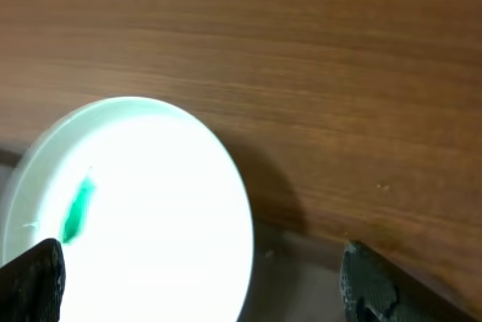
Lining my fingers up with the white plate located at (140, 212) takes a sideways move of 1.8 inches to the left.
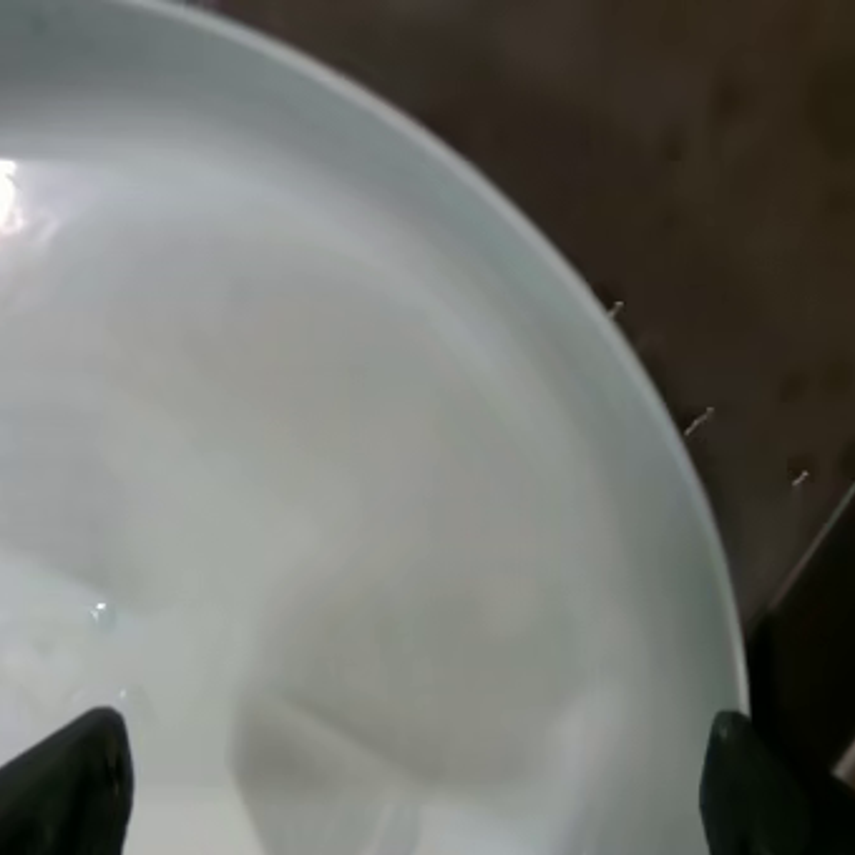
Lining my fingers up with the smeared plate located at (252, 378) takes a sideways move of 0.9 inches to the left.
